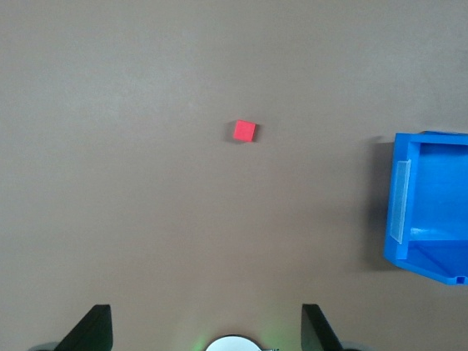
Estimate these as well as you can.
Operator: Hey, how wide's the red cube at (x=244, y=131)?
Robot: around 1.5 in
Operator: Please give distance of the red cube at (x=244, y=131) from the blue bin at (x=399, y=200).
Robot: around 12.3 in
